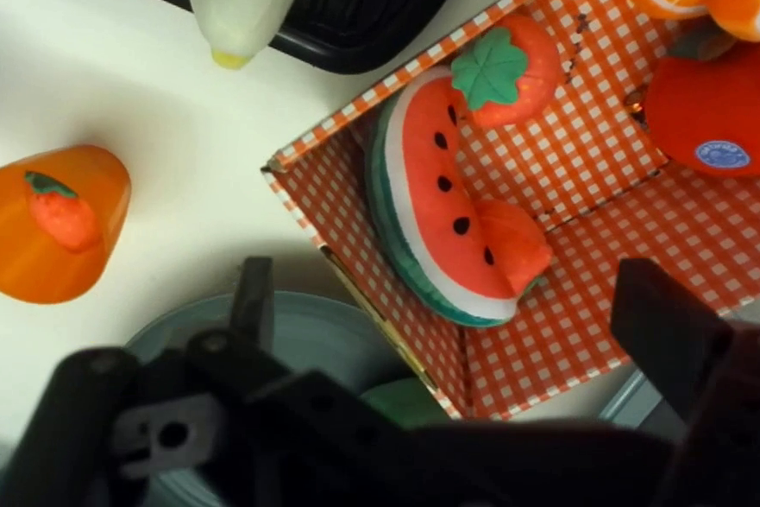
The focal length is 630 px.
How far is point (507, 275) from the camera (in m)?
0.332
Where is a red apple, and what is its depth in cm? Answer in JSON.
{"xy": [747, 102], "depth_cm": 27.4}
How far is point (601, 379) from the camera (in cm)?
40.6
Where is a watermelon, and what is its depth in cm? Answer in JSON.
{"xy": [432, 205], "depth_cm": 30.1}
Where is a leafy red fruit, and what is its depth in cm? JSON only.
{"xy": [510, 70], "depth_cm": 29.6}
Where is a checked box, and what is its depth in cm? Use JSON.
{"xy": [574, 335], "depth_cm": 32.7}
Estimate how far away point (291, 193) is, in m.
0.286
